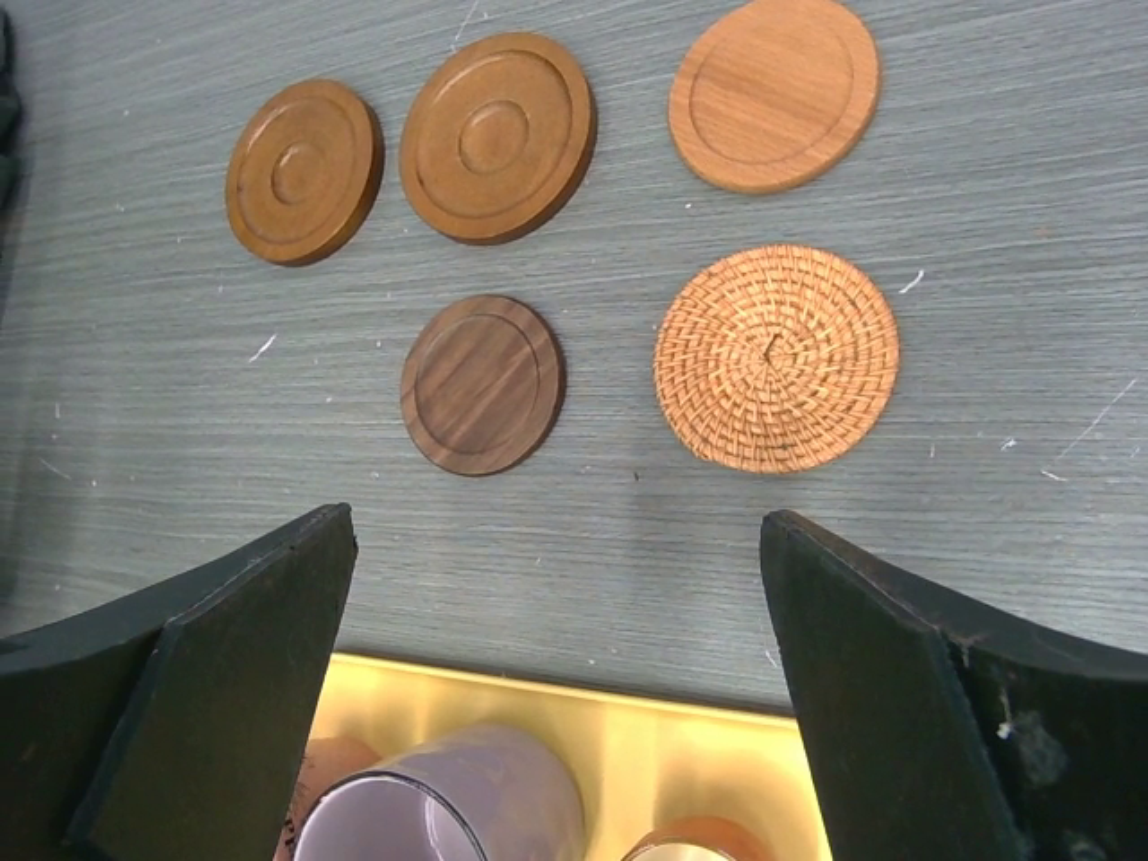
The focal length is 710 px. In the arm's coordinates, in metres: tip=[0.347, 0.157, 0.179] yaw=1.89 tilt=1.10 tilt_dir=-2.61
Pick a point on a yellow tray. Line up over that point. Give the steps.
Yellow tray: pixel (652, 763)
Where the gripper would land: (710, 546)
Error right in the picture ≈ -0.028 m
Error up in the picture ≈ -0.090 m
Picture right, in the arm's axes = (cos(yaw), sin(yaw)) = (cos(1.89), sin(1.89)) = (-0.314, 0.949)
Picture up, in the arm's axes = (-sin(yaw), cos(yaw)) = (-0.949, -0.314)
Move = error right × picture right + error up × picture up = -0.028 × (-0.314, 0.949) + (-0.090) × (-0.949, -0.314) = (0.094, 0.002) m
New position = tip + move = (0.347, 0.157) + (0.094, 0.002) = (0.441, 0.159) m
Length of the move = √(0.094² + 0.002²) = 0.094 m
Lined up before the move (within 0.02 m)? 0.094 ≥ 0.02, so no
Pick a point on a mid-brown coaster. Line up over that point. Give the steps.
Mid-brown coaster: pixel (305, 174)
Where the gripper would land: (710, 546)
Error right in the picture ≈ -0.222 m
Error up in the picture ≈ 0.214 m
Picture right, in the arm's axes = (cos(yaw), sin(yaw)) = (cos(1.89), sin(1.89)) = (-0.314, 0.949)
Picture up, in the arm's axes = (-sin(yaw), cos(yaw)) = (-0.949, -0.314)
Move = error right × picture right + error up × picture up = -0.222 × (-0.314, 0.949) + 0.214 × (-0.949, -0.314) = (-0.133, -0.278) m
New position = tip + move = (0.347, 0.157) + (-0.133, -0.278) = (0.214, -0.121) m
Length of the move = √((-0.133)² + (-0.278)²) = 0.308 m
Lined up before the move (within 0.02 m)? 0.308 ≥ 0.02, so no
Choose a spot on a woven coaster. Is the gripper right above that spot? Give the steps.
Woven coaster: pixel (775, 354)
Where the gripper would land: (710, 546)
Error right in the picture ≈ 0.032 m
Error up in the picture ≈ 0.078 m
Picture right, in the arm's axes = (cos(yaw), sin(yaw)) = (cos(1.89), sin(1.89)) = (-0.314, 0.949)
Picture up, in the arm's axes = (-sin(yaw), cos(yaw)) = (-0.949, -0.314)
Move = error right × picture right + error up × picture up = 0.032 × (-0.314, 0.949) + 0.078 × (-0.949, -0.314) = (-0.084, 0.006) m
New position = tip + move = (0.347, 0.157) + (-0.084, 0.006) = (0.263, 0.163) m
Length of the move = √((-0.084)² + 0.006²) = 0.084 m
Lined up (within 0.02 m)? 0.084 ≥ 0.02, so no
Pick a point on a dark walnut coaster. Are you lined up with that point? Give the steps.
Dark walnut coaster: pixel (485, 372)
Where the gripper would land: (710, 546)
Error right in the picture ≈ -0.105 m
Error up in the picture ≈ 0.085 m
Picture right, in the arm's axes = (cos(yaw), sin(yaw)) = (cos(1.89), sin(1.89)) = (-0.314, 0.949)
Picture up, in the arm's axes = (-sin(yaw), cos(yaw)) = (-0.949, -0.314)
Move = error right × picture right + error up × picture up = -0.105 × (-0.314, 0.949) + 0.085 × (-0.949, -0.314) = (-0.048, -0.126) m
New position = tip + move = (0.347, 0.157) + (-0.048, -0.126) = (0.299, 0.031) m
Length of the move = √((-0.048)² + (-0.126)²) = 0.135 m
Lined up (within 0.02 m)? 0.135 ≥ 0.02, so no
